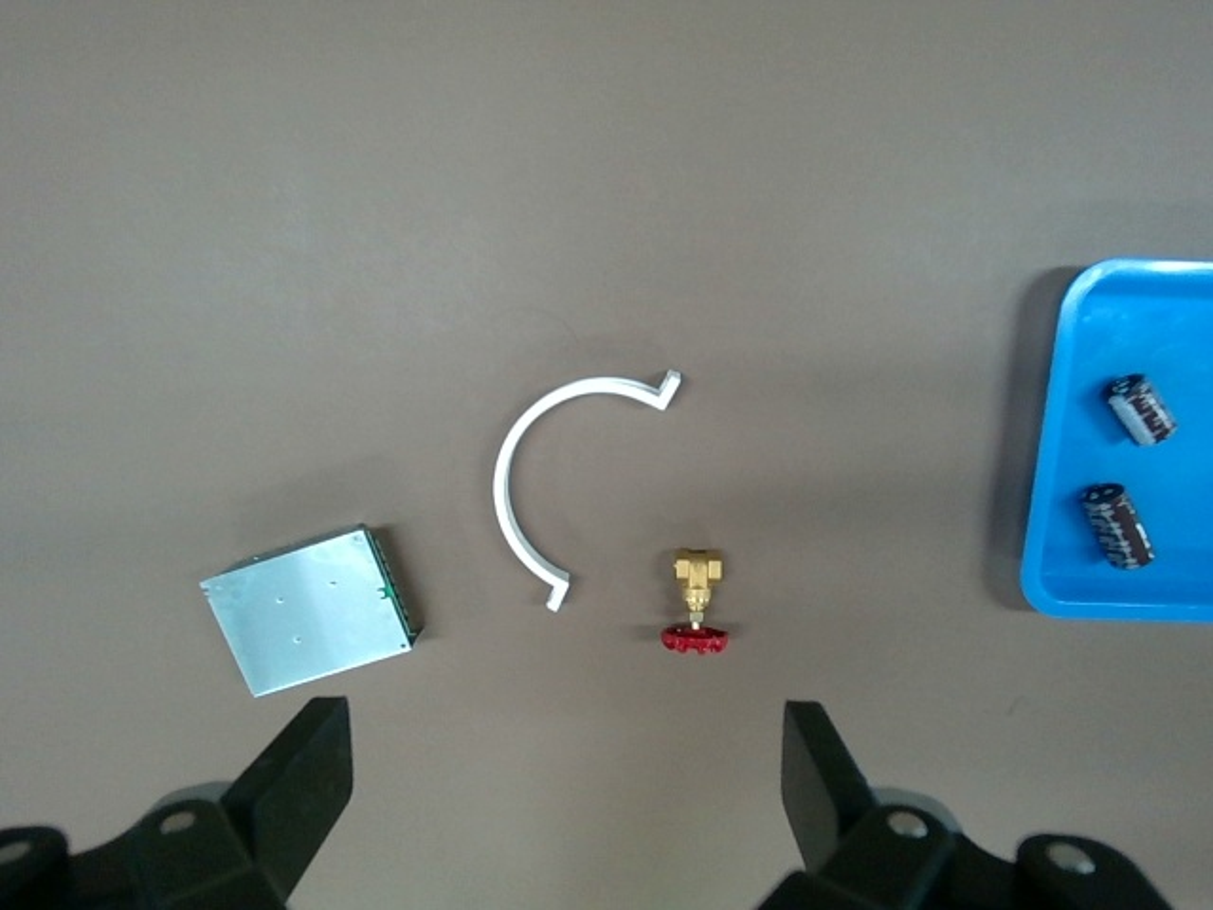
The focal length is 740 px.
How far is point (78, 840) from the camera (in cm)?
61.7
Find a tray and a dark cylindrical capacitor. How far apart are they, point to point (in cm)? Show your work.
Tray: pixel (1134, 313), depth: about 53.5 cm
Dark cylindrical capacitor: pixel (1109, 510), depth: about 53.5 cm
Gap in the image plane: about 14.6 cm
Depth gap = 53.5 - 53.5 = 0.0 cm
Total distance = sqrt(gap in the image plane^2 + depth gap^2) = sqrt(14.6^2 + 0.0^2) = 14.6 cm
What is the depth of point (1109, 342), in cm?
53.9
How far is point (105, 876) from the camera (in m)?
0.100
